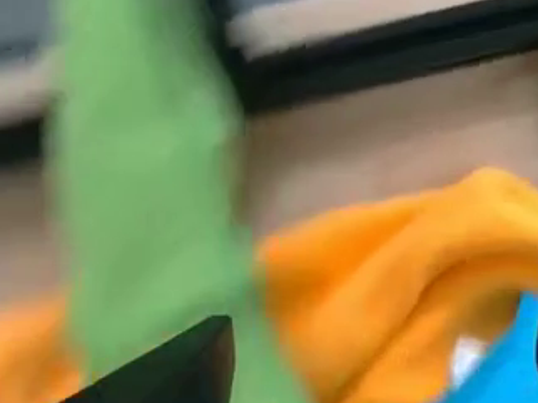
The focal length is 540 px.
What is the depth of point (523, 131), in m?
0.24
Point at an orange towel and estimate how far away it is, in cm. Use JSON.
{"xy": [396, 276], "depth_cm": 21.4}
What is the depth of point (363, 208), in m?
0.23
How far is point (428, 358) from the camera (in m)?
0.22
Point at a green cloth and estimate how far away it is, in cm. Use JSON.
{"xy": [159, 255], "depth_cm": 17.9}
